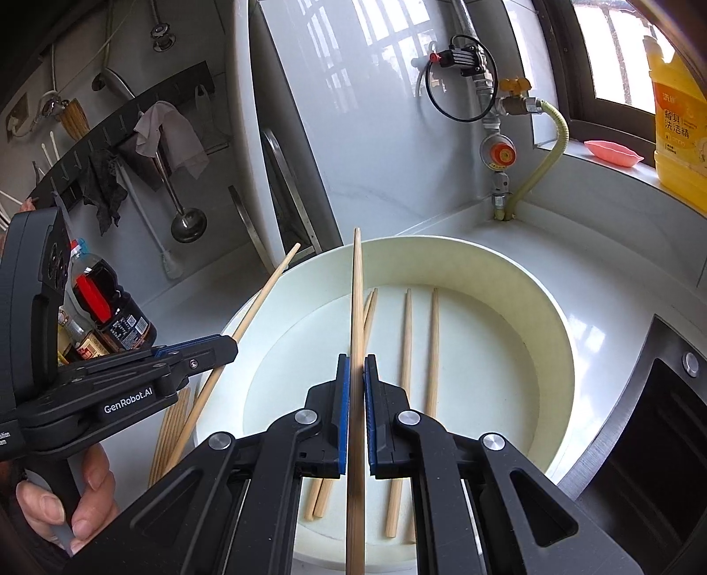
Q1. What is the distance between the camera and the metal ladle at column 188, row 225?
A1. 40.5 centimetres.

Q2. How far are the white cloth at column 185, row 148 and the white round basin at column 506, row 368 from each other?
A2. 51.7 centimetres.

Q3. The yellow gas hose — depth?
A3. 22.7 centimetres.

